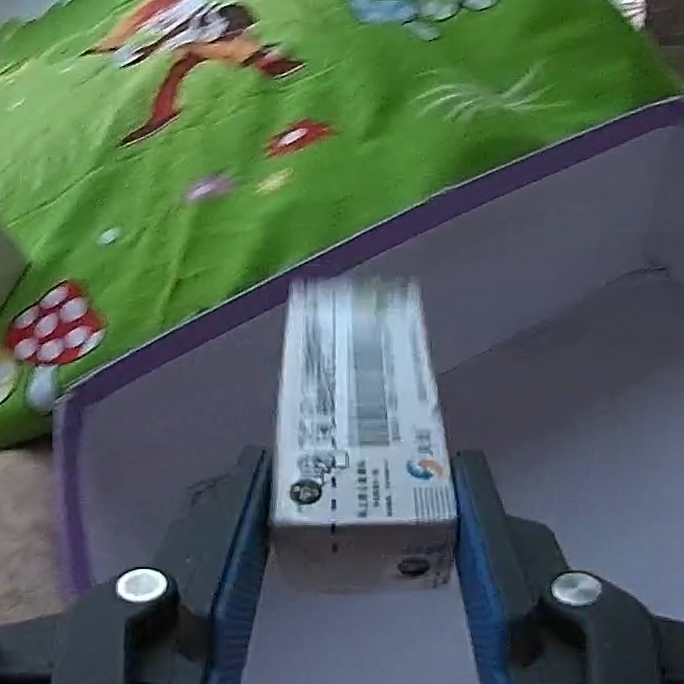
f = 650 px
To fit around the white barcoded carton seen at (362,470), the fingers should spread 31 mm.
